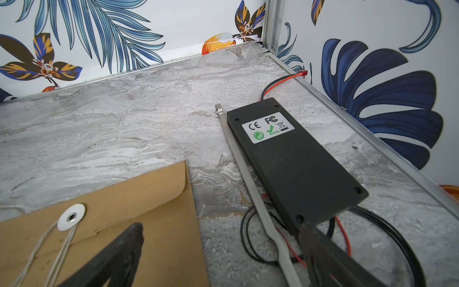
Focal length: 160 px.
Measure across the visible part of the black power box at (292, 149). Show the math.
Actual span ≈ 14.5 cm
Opposite edges: (265, 99), (331, 217)
Span in the image = √((331 − 265)² + (217 − 99)²) = 135 px
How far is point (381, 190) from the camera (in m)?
0.161
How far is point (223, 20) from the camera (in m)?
0.398
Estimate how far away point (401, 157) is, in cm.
20.4
